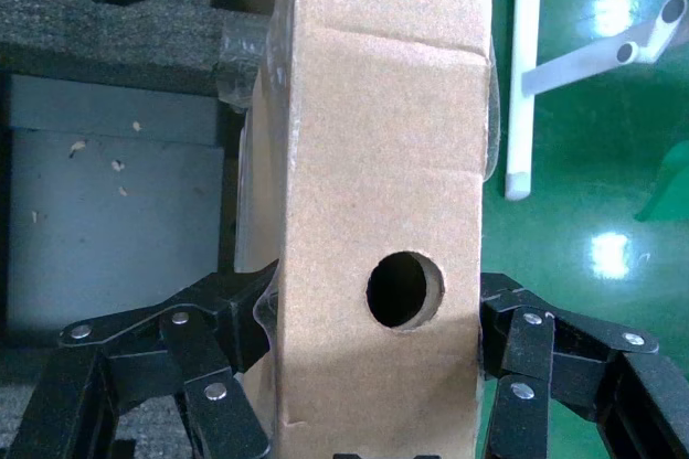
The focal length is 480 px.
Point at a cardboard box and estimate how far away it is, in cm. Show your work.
Pixel: (375, 68)
Edges: (280, 213), (480, 216)
Size in the image = √((480 − 280)² + (216 − 213)²) = 200 px
Real size ≈ 5.1 cm
Distance from the camera = focal length × real size / size in the image = 480 × 5.1 / 200 = 12.2 cm
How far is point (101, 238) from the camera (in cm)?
40.3
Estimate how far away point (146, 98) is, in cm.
39.1
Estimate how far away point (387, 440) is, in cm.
11.7
